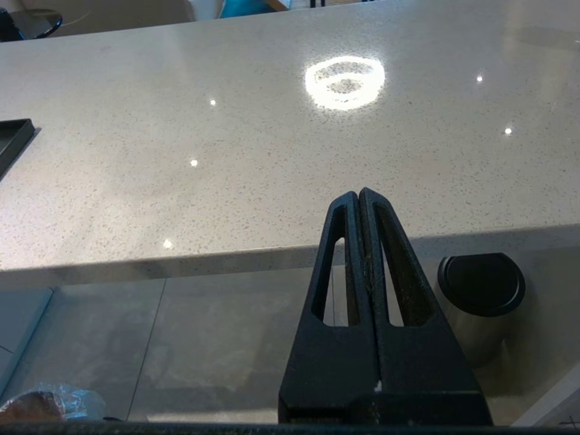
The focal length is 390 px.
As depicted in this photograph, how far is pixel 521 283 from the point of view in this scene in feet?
2.792

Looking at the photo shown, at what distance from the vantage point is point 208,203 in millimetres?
444

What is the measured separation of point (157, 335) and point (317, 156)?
101.1 cm

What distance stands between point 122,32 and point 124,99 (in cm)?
27.9

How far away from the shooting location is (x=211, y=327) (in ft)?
4.087

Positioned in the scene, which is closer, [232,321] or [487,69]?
[487,69]

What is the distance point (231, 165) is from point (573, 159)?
394 millimetres

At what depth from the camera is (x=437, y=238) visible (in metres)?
0.368

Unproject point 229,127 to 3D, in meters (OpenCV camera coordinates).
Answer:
(-0.079, -0.120, 0.536)

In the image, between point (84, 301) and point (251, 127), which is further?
point (84, 301)

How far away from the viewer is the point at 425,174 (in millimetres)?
420

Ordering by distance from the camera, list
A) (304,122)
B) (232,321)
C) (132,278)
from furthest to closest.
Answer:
(232,321)
(304,122)
(132,278)

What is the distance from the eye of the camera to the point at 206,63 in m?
0.670

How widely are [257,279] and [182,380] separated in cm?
37.7

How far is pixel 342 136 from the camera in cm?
48.5

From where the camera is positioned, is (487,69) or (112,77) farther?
(112,77)

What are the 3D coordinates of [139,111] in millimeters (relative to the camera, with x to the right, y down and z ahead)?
(-220, -156, 598)

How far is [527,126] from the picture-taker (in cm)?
44.5

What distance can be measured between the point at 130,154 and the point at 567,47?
2.131 ft

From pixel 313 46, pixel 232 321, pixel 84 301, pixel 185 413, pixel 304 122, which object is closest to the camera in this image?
pixel 304 122

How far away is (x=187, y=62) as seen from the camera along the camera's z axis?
2.239 feet

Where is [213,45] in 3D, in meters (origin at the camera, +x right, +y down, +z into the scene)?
(-0.134, -0.310, 0.716)

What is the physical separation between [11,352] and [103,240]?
1049 millimetres
